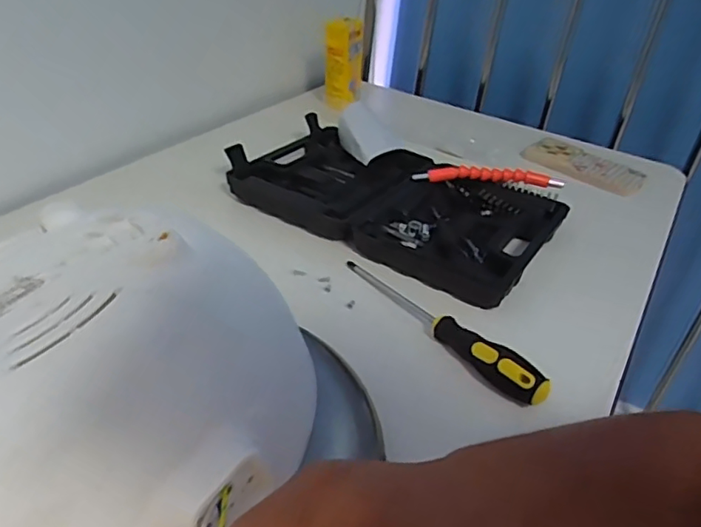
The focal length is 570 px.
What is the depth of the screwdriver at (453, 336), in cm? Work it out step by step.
Edge pixels: (351, 261), (542, 403)
Actual span parallel to the image plane ≈ 20.0 cm
Span in the image = √((542 - 351)² + (403 - 261)²) = 238 px
Distance from the camera = focal length · actual span / span in the image = 570 · 20.0 / 238 = 47.9 cm
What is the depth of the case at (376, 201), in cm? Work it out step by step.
Edge pixels: (224, 148), (532, 259)
Actual span parallel to the image plane ≈ 37.0 cm
Span in the image = √((532 - 224)² + (259 - 148)²) = 327 px
Distance from the camera = focal length · actual span / span in the image = 570 · 37.0 / 327 = 64.5 cm
